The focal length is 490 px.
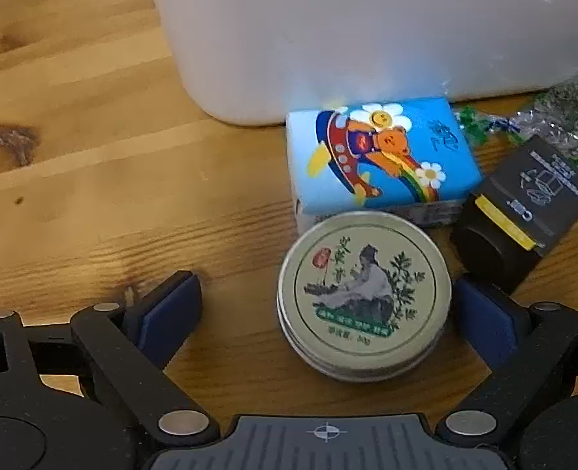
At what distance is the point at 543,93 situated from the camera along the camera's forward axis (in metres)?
0.190

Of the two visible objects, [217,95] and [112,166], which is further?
[112,166]

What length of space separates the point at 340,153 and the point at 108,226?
0.094m

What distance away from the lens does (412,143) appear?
16.6 cm

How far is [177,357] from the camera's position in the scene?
0.158m

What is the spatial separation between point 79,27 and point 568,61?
0.259m

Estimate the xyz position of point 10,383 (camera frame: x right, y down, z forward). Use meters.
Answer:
(-0.046, 0.026, 0.070)

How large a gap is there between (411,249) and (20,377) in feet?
0.349

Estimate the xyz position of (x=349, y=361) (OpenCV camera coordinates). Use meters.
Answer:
(0.016, 0.034, 0.128)

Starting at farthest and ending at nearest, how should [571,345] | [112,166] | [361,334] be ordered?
1. [112,166]
2. [361,334]
3. [571,345]

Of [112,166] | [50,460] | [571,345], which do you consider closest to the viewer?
[50,460]

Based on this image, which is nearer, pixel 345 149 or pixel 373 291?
pixel 373 291

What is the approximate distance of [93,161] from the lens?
0.651 feet

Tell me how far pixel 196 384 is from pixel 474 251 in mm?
100

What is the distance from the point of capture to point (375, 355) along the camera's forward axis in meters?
0.128

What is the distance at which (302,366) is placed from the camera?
15.4 centimetres

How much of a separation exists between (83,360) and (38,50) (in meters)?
0.220

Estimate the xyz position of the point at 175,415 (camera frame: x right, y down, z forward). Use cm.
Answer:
(-1.7, 2.7, 6.9)

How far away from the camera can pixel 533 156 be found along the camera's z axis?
149mm

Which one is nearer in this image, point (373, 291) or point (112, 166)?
point (373, 291)

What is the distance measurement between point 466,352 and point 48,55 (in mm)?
254

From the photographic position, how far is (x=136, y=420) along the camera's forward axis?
0.226 feet

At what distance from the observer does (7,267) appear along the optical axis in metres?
0.176
